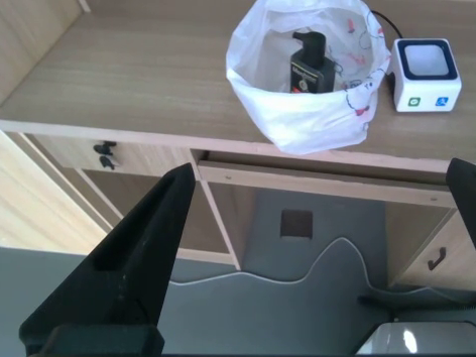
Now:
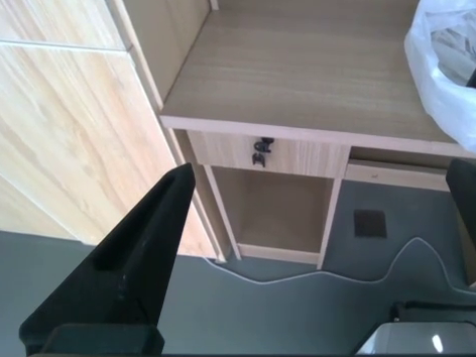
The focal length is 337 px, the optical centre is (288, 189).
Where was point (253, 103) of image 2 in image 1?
[89, 106]
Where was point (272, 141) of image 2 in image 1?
[115, 144]
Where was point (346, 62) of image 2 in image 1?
[199, 63]
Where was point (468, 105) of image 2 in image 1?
[258, 106]
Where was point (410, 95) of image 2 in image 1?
hidden
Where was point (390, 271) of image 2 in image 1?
[310, 272]
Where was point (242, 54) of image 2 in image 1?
[97, 58]
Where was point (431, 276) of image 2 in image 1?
[350, 277]
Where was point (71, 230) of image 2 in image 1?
out of view
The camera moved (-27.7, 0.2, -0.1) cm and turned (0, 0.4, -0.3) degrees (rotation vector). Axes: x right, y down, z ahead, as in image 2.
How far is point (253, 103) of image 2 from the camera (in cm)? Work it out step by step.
Match in image 1: (89, 106)
Lens distortion: small
Without the rotation = (89, 106) rotated by (0, -0.4, 0.3) degrees = (86, 105)
Shift in x = 86 - 253 = -167 px
Pixels from centre = 86 - 288 = -202 px
Depth = (focal length × move right - pixels from centre × move ahead) / shift = (337 × (-27.7) - (-202) × (-0.1)) / (-167) = (-9334.9 - 20.2) / (-167) = -9355.1 / (-167) = 56.0 cm
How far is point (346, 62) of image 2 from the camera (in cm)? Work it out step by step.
Match in image 1: (199, 63)
Lens distortion: small
Without the rotation = (199, 63) rotated by (0, -0.4, 0.3) degrees = (197, 62)
Shift in x = 197 - 346 = -149 px
Pixels from centre = 197 - 288 = -91 px
Depth = (focal length × move right - pixels from centre × move ahead) / shift = (337 × (-27.7) - (-91) × (-0.1)) / (-149) = (-9334.9 - 9.1) / (-149) = -9344 / (-149) = 62.7 cm
